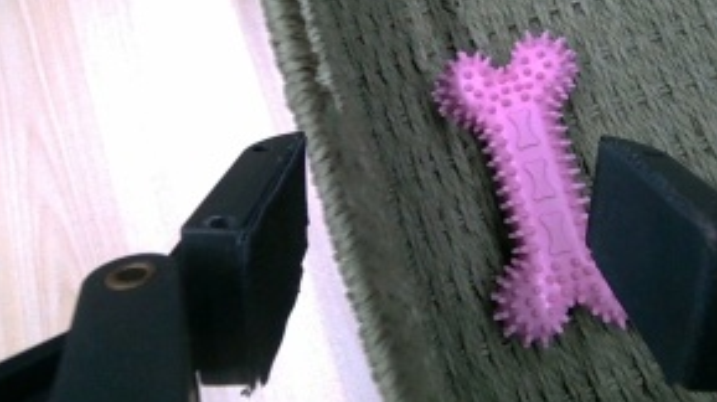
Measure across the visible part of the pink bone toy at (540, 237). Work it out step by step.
Actual size ≈ 10.2 cm
Opposite edges: (502, 65), (562, 331)
Size in pixels = √((562 - 502)² + (331 - 65)²) = 273 px
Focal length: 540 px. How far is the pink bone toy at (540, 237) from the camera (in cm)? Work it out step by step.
Depth = focal length × actual size / size in pixels = 540 × 10.2 / 273 = 20.2 cm
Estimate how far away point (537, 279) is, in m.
0.197
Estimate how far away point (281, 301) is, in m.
0.085
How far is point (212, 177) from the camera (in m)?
0.259
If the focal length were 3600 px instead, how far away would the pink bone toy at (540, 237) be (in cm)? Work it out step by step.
Depth = focal length × actual size / size in pixels = 3600 × 10.2 / 273 = 134.5 cm
